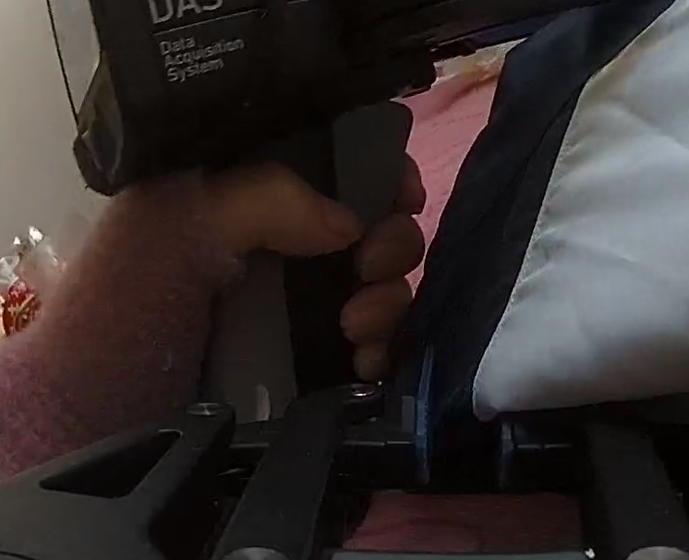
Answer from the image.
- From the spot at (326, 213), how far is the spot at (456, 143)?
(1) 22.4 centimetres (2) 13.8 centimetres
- (1)
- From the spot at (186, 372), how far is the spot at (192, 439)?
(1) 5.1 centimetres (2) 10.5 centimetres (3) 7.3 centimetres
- (3)
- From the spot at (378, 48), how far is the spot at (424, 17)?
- 1.2 centimetres
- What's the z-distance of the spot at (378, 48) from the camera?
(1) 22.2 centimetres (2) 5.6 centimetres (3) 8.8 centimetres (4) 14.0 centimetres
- (4)
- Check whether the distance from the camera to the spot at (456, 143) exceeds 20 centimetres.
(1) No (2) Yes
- (2)
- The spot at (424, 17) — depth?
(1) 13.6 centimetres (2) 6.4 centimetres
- (1)
